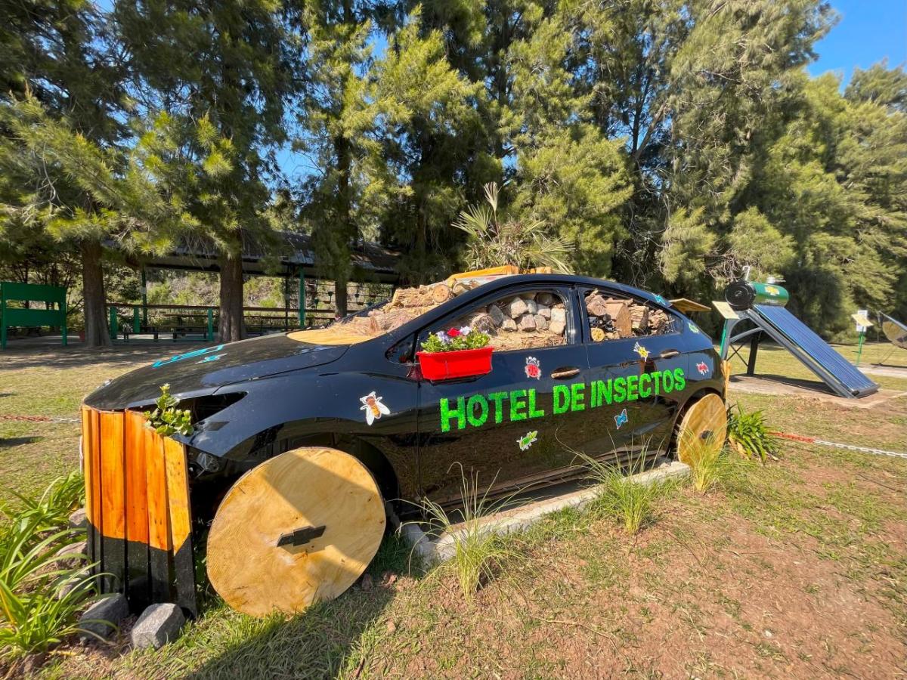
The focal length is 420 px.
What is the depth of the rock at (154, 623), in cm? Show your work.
Endpoints: (132, 627), (183, 627)
True span ~ 20.2 cm
Span in pixels = 183 - 132 = 51 px
Distance from the camera = focal length * true span / span in pixels = 420 * 20.2 / 51 = 166.4 cm
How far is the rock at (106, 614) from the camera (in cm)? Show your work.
Endpoints: (81, 639), (124, 596)
True span ~ 24.3 cm
Span in pixels = sqrt((124 - 81)**2 + (639 - 596)**2) = 61 px
Distance from the camera = focal length * true span / span in pixels = 420 * 24.3 / 61 = 167.3 cm
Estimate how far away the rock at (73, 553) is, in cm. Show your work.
Endpoints: (56, 555), (86, 555)
True span ~ 14.5 cm
Span in pixels = 86 - 56 = 30 px
Distance from the camera = focal length * true span / span in pixels = 420 * 14.5 / 30 = 203.0 cm
